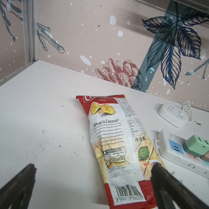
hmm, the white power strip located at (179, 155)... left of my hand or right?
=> right
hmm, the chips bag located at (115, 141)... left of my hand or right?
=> right
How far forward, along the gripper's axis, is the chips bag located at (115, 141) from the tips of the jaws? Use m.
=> 0.143m
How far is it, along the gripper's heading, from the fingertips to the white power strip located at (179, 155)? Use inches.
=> 5.9in
